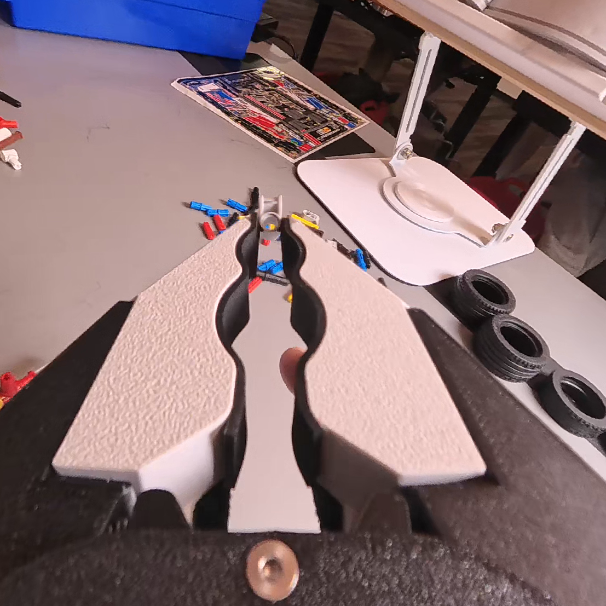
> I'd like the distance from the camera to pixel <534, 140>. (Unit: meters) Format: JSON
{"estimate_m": 1.938}
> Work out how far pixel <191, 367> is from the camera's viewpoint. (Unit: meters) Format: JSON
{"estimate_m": 0.080}
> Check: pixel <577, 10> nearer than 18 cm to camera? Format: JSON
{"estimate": false}
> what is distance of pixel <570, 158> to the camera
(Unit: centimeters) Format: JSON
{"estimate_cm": 245.3}
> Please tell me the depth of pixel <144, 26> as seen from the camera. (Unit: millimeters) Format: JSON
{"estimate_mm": 459}
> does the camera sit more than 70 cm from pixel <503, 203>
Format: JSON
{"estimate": true}
